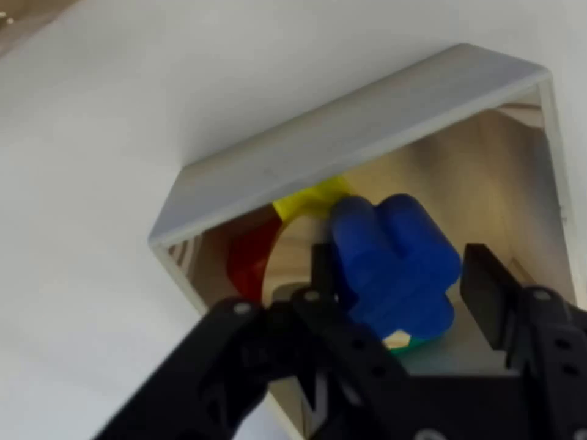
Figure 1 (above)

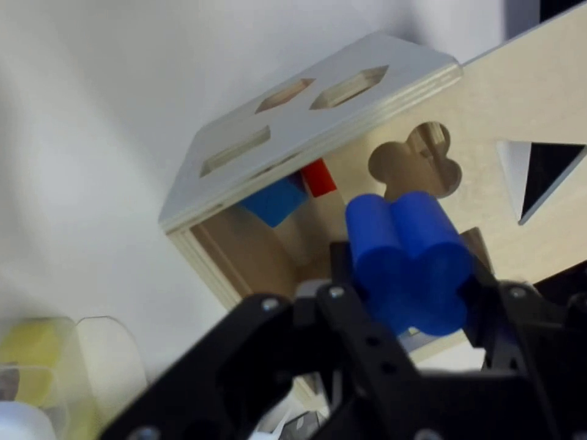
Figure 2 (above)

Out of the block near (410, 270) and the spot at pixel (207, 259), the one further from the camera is the spot at pixel (207, 259).
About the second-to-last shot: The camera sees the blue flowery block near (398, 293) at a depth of 14 cm.
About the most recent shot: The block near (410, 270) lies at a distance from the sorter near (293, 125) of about 10 cm.
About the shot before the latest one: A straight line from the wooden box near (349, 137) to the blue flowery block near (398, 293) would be 5 cm long.
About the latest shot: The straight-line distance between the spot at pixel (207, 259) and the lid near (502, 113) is 15 cm.
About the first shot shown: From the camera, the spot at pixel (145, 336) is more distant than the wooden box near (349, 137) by 9 cm.
